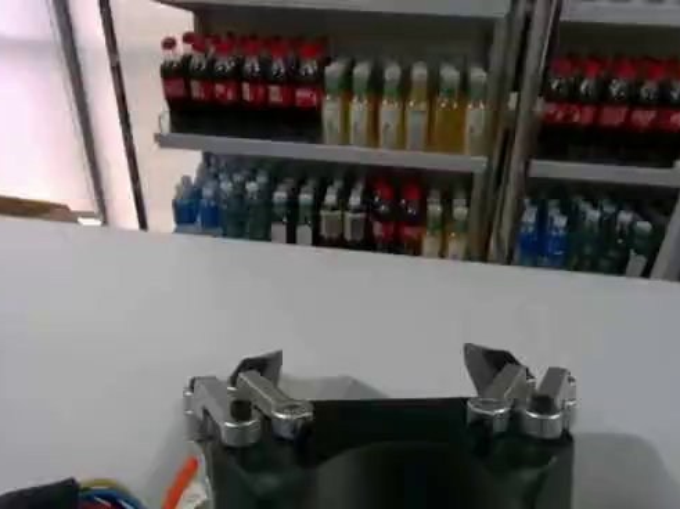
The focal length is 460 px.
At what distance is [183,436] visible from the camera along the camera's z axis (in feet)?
0.902

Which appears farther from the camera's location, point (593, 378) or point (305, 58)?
point (305, 58)

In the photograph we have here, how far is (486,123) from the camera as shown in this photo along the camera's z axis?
113.5 cm

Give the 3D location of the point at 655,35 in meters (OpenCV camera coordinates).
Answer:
(0.889, -0.617, 1.239)

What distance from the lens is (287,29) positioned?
1.413 meters

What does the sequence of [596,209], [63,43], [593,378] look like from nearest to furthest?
[593,378] < [596,209] < [63,43]

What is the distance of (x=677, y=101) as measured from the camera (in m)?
1.044

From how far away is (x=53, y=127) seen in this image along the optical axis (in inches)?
79.99

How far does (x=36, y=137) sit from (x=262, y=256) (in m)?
2.074

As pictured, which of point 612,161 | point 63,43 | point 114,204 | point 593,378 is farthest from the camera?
point 114,204

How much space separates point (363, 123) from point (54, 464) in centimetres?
105.3

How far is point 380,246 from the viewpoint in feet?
4.271

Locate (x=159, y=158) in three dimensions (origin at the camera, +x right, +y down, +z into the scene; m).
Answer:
(-0.762, -0.408, 1.995)

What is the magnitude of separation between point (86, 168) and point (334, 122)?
1.388 m

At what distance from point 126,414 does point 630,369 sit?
35.7 centimetres

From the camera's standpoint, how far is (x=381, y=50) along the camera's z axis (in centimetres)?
140.8

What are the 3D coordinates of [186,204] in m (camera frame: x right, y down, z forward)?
(-0.443, -0.145, 1.354)

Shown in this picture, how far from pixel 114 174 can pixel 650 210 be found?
2051mm

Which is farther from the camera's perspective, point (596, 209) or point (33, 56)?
point (33, 56)

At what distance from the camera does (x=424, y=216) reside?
1.262 meters

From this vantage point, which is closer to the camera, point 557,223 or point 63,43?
point 557,223

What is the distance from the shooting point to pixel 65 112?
1.992m

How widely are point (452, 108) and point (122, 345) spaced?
100.1 centimetres
